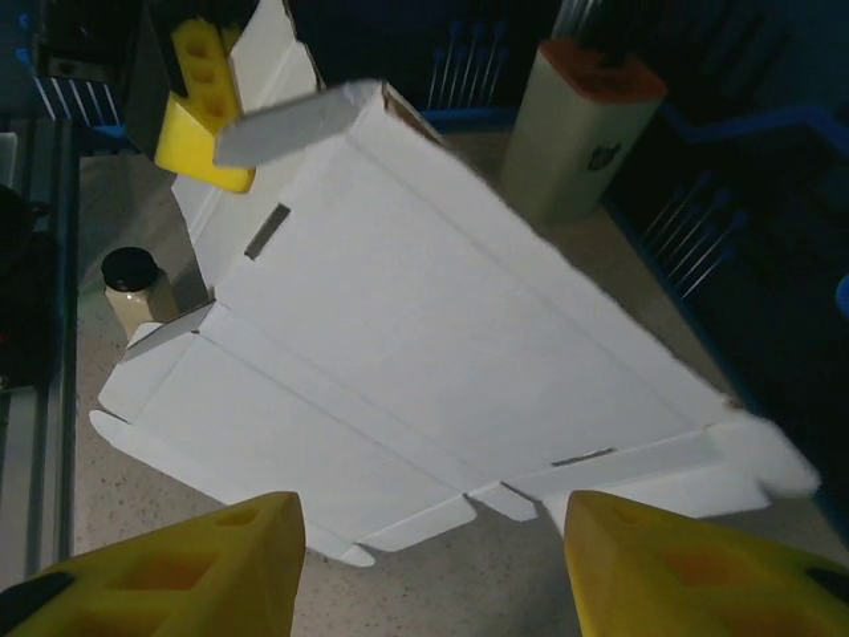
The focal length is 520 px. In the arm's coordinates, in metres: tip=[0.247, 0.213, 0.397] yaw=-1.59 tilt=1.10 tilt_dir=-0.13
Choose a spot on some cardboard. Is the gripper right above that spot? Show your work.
Cardboard: at (395, 358)
Spot straight below the gripper: below the image
Gap right in the image ~ 0.005 m
Gap up in the image ~ 0.097 m
Image right, in the arm's axes = (cos(yaw), sin(yaw)) = (cos(-1.59), sin(-1.59)) = (-0.019, -1.000)
Image up, in the arm's axes = (-sin(yaw), cos(yaw)) = (1.000, -0.019)
Move = gap right * image right + gap up * image up = 0.005 * (-0.019, -1.000) + 0.097 * (1.000, -0.019) = (0.097, -0.007) m
New position = tip + move = (0.247, 0.213) + (0.097, -0.007) = (0.344, 0.206) m
Distance to move = sqrt(0.097**2 + (-0.007)**2) = 0.097 m
Lined up (within 0.02 m)? 0.097 >= 0.02, so no
